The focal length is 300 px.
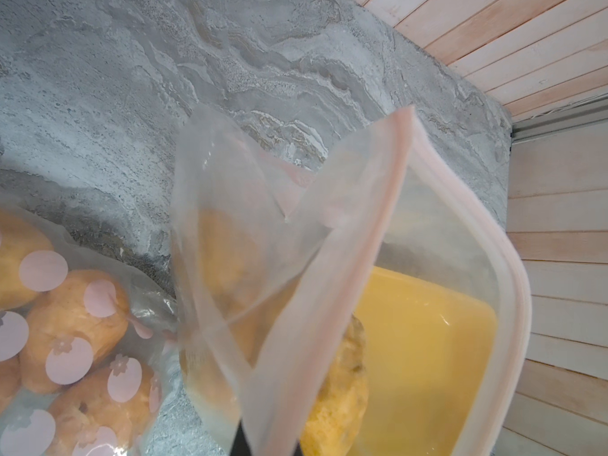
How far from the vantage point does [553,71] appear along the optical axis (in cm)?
55.2

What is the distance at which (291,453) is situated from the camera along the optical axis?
6.7 centimetres

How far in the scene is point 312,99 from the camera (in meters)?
0.371

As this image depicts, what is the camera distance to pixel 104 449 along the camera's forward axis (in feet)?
0.573

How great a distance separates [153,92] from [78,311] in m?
0.190

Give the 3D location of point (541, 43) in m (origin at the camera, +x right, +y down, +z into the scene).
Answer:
(0.347, -0.257, 0.496)

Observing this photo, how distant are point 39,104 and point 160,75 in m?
0.102

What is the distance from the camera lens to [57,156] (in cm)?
21.9

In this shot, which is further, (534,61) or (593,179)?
(593,179)

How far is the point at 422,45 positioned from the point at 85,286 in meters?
0.549

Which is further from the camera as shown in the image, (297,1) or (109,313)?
(297,1)

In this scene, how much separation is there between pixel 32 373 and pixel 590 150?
845mm

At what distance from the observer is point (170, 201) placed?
269 mm

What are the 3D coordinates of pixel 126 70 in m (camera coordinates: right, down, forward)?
(-0.159, -0.132, 0.249)

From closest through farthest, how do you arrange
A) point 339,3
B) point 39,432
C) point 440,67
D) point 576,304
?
point 39,432 → point 339,3 → point 440,67 → point 576,304

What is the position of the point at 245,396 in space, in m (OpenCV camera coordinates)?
(-0.014, 0.038, 0.071)

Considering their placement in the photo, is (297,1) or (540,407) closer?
(297,1)

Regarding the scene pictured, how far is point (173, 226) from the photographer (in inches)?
10.58

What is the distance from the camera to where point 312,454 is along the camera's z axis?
111mm

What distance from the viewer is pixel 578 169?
2.077 feet

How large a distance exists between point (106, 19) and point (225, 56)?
110 millimetres

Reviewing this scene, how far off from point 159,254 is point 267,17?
0.273m

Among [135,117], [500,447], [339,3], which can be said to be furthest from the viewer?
[500,447]
